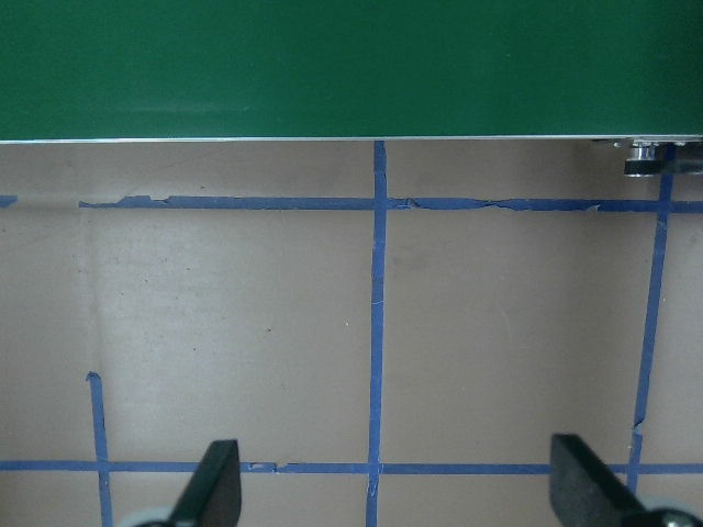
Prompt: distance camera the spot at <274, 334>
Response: 44.1 centimeters

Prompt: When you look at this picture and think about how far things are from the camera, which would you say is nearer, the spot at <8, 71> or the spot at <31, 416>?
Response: the spot at <8, 71>

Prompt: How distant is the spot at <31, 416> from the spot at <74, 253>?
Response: 15.6 centimeters

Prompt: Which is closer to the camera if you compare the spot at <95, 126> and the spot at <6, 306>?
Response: the spot at <95, 126>

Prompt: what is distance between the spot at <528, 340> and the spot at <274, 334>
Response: 22.1 centimeters

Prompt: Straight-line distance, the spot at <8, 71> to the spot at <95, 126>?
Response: 6.7 centimeters

